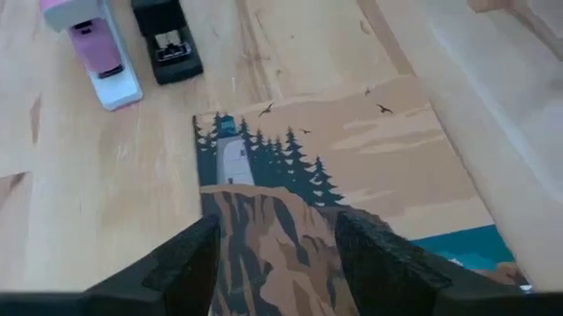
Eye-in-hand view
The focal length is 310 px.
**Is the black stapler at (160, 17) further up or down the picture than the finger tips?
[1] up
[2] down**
[1]

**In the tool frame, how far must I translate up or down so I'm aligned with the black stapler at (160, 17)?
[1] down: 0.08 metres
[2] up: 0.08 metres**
[2]

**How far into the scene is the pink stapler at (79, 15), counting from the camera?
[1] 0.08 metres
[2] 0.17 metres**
[2]

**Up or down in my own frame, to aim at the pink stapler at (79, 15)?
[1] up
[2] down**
[1]

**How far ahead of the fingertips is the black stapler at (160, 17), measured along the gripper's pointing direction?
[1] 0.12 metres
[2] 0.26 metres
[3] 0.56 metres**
[1]

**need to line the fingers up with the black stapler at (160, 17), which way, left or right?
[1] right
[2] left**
[2]

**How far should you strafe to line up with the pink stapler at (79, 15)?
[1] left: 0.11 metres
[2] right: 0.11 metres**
[1]

